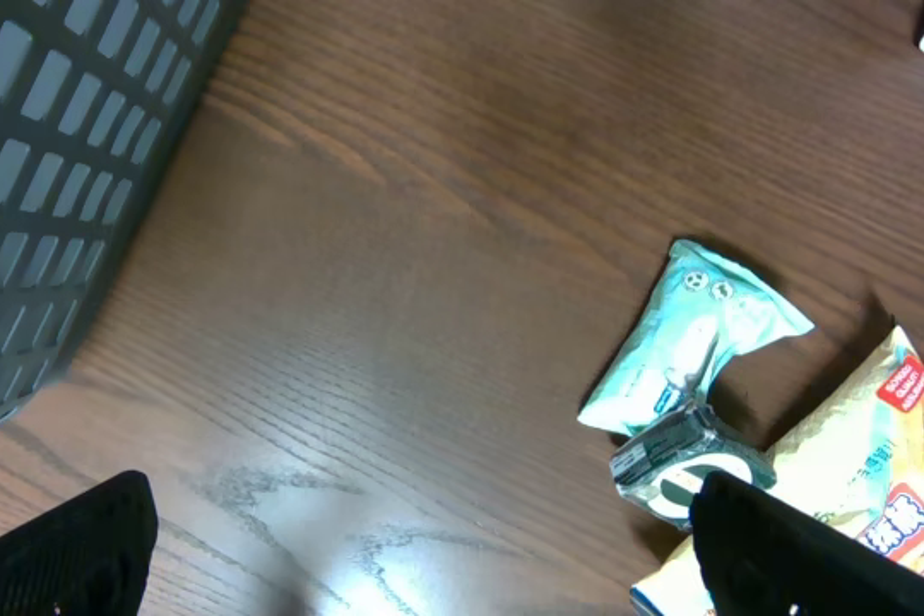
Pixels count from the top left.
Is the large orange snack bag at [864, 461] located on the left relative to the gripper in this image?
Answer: No.
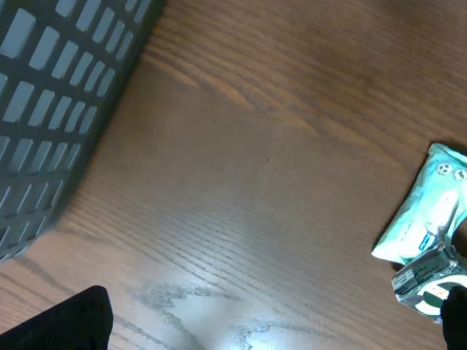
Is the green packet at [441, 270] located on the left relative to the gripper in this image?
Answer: No.
